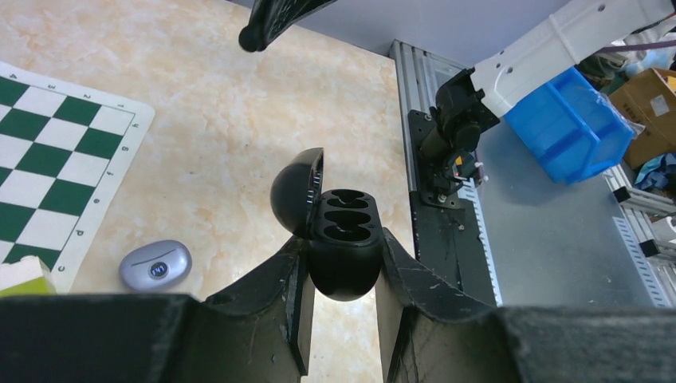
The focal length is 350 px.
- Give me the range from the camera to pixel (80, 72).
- 43.2 centimeters.
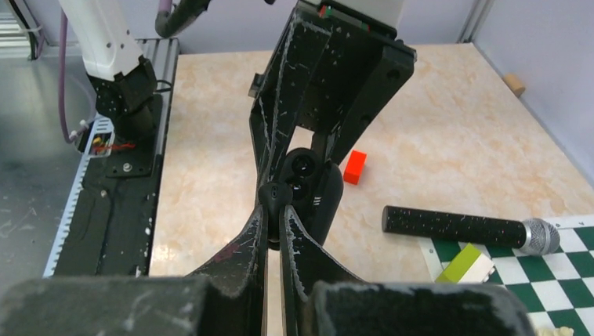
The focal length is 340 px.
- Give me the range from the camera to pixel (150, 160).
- 54.4 centimeters.
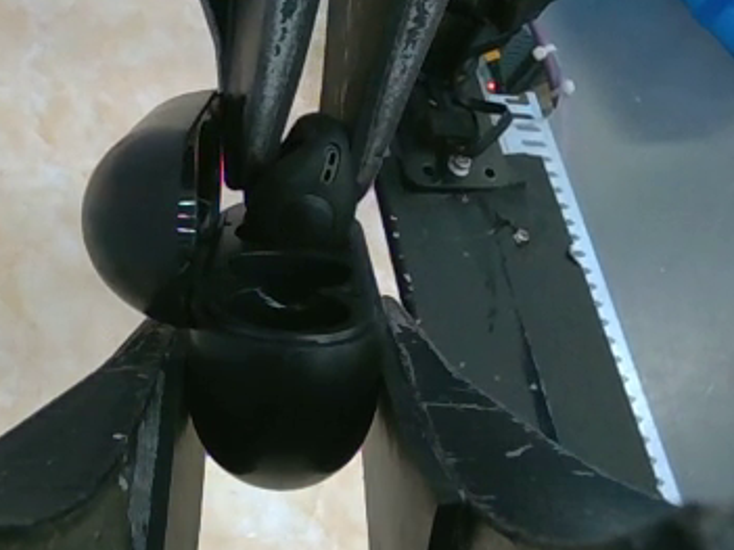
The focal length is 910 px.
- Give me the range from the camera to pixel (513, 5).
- 45.6 centimeters.
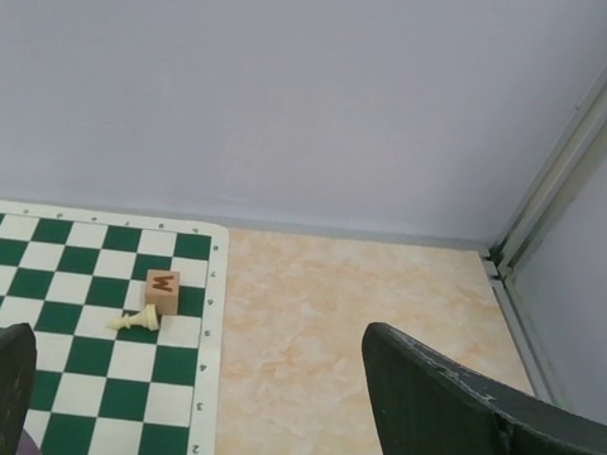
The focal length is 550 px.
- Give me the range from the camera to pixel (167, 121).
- 54.4 centimeters.
